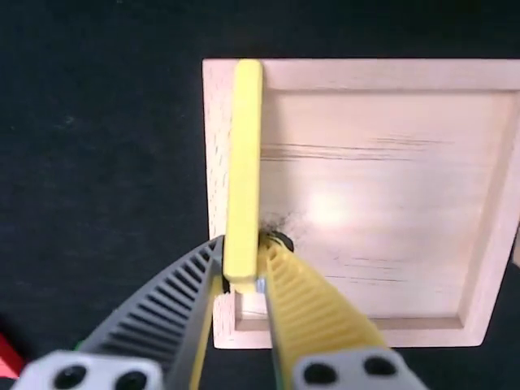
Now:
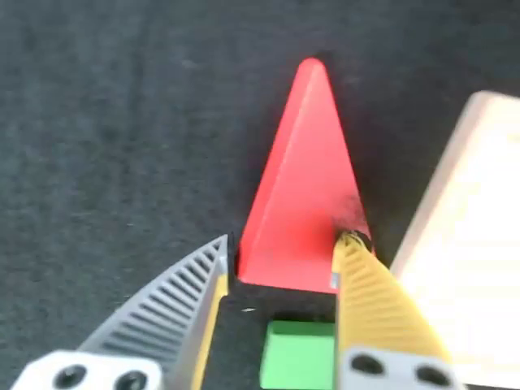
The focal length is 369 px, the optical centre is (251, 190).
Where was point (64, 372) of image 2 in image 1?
on the gripper
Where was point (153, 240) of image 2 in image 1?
out of view
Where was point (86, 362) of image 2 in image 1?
on the gripper
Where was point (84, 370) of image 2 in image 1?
on the gripper
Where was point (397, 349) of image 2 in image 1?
on the gripper
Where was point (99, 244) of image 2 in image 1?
out of view
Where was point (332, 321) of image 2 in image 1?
hidden
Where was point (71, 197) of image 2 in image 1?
out of view
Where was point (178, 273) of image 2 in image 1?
on the gripper
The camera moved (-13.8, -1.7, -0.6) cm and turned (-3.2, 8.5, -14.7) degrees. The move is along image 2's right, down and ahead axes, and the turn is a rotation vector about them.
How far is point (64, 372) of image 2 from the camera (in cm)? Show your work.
Match in image 1: it moves with the camera, so can't triangulate
Depth by eye ~ 7.1 cm
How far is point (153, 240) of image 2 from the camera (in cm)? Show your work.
Match in image 1: out of view, so can't triangulate
Depth by eye ~ 13.0 cm
